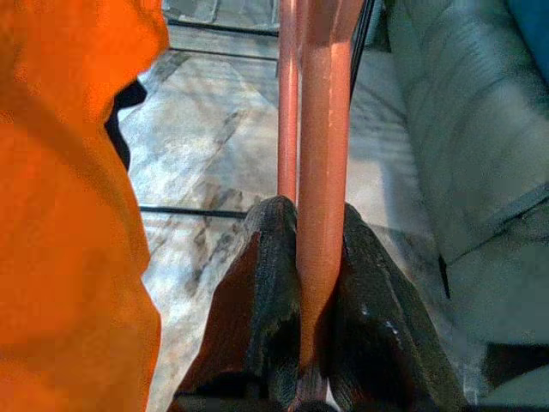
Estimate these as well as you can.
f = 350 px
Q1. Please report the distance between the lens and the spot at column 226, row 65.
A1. 45.5 in

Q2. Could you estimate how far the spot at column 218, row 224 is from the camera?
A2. 34.0 in

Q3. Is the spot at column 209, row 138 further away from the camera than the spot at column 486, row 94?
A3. yes

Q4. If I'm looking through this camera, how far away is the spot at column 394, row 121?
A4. 43.7 in

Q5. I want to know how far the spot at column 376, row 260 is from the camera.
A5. 2.6 in

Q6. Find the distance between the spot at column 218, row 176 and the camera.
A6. 36.8 in

